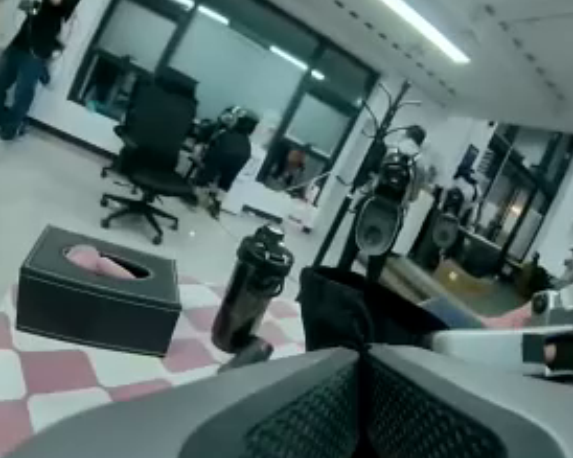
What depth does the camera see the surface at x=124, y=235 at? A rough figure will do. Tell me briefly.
Approximately 2.3 meters.
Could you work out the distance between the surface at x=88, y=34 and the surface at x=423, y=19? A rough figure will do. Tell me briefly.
Roughly 3.5 meters in a straight line.
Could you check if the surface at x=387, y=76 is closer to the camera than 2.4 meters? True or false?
False
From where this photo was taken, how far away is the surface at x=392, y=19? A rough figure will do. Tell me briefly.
I'd say 2.9 meters.
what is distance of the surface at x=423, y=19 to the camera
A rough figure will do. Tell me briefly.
Approximately 2.1 meters.
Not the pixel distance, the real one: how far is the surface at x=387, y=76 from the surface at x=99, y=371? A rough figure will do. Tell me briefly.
The distance is about 4.5 meters.
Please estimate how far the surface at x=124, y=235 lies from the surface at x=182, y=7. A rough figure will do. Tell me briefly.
My estimate is 2.8 meters.
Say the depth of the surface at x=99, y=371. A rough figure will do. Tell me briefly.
About 0.4 meters from the camera.
